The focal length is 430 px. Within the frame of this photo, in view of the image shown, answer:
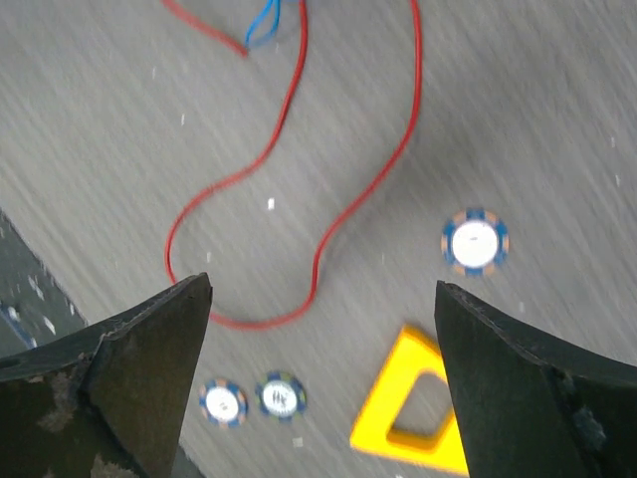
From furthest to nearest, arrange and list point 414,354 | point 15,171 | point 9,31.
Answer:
point 15,171
point 9,31
point 414,354

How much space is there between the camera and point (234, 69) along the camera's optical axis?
271mm

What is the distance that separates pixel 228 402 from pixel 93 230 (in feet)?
0.546

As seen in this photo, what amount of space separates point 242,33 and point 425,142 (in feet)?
0.427

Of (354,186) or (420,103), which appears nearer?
(420,103)

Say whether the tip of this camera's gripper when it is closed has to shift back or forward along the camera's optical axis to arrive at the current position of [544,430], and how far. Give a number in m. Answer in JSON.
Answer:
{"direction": "back", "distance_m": 0.076}

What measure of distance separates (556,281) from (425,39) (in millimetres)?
163

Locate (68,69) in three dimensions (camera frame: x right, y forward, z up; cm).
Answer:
(-17.1, 29.7, 11.6)

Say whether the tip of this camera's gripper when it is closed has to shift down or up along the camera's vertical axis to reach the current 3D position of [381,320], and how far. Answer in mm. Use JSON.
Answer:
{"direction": "down", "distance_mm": 38}

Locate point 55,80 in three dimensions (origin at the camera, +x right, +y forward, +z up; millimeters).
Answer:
(-183, 302, 110)

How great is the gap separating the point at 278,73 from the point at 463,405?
0.219m

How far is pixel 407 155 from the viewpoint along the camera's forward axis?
10.22 inches

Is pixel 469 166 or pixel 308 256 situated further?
pixel 308 256

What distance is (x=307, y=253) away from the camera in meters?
0.291

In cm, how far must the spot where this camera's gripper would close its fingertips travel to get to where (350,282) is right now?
14.1

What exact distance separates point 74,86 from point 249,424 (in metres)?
0.279

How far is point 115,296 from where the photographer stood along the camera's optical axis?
1.104ft

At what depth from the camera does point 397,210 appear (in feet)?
0.884

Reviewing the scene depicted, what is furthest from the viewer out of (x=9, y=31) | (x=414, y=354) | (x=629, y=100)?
(x=9, y=31)

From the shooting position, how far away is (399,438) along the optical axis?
300mm

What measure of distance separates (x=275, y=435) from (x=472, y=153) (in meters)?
0.253

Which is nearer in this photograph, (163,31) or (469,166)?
(469,166)

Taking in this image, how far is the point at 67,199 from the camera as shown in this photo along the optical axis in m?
0.324

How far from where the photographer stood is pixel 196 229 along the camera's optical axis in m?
0.305

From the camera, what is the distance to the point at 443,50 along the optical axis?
24.0cm

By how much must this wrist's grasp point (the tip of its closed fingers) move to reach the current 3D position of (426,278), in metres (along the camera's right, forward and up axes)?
(0.069, 0.126, -0.008)

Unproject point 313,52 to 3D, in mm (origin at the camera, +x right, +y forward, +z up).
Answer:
(-3, 257, 112)
